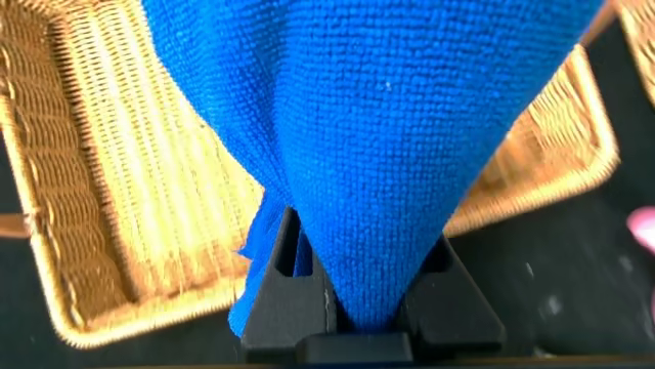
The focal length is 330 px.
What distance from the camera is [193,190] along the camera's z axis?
29.2cm

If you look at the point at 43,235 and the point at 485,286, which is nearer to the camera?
the point at 43,235

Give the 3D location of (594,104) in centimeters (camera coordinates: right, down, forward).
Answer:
(17.8, -5.2, 21.4)

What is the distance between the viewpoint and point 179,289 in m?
0.288

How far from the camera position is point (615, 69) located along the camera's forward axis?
27.7 cm

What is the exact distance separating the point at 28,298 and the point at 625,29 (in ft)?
1.902

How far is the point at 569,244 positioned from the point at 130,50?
417 millimetres

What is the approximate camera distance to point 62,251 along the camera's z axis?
0.808 feet

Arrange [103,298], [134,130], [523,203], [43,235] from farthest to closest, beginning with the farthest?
1. [134,130]
2. [103,298]
3. [43,235]
4. [523,203]

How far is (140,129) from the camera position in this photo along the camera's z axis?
0.297 m

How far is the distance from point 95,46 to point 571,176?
402 millimetres

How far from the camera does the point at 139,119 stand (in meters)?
0.298

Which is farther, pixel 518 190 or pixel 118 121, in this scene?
pixel 118 121

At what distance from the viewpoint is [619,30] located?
0.279 metres

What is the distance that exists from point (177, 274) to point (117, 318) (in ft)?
0.178

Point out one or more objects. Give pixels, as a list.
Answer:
- cloth [388,123]

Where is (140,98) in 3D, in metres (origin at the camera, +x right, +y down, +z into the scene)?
(-0.164, -0.077, 0.299)

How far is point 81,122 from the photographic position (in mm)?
300
